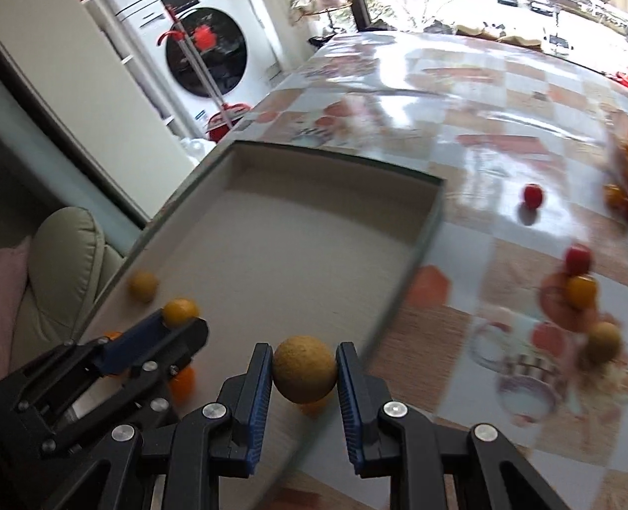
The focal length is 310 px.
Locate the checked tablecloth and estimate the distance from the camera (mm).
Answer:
(484, 102), 278 mm

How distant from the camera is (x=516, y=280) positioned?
167 mm

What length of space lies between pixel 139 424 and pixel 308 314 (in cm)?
12.7

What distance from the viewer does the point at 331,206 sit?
0.24 meters

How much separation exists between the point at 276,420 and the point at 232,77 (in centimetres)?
159.8

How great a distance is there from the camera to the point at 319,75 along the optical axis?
0.41 metres

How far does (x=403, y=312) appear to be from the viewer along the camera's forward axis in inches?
7.06

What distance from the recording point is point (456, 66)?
0.34 meters

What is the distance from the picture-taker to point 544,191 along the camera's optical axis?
0.642 feet

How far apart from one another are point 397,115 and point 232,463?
0.33m

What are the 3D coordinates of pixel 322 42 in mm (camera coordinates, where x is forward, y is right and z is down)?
(1393, 60, -1177)

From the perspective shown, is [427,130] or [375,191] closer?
[375,191]

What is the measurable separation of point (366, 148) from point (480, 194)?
0.12 metres

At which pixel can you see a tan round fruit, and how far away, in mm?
(305, 367), 106 mm

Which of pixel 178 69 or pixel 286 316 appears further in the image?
pixel 178 69

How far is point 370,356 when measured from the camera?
166 mm

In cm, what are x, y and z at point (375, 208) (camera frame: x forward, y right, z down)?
(22.8, 4.7, -3.6)

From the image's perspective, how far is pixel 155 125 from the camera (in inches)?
32.50

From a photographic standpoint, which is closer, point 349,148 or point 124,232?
point 349,148
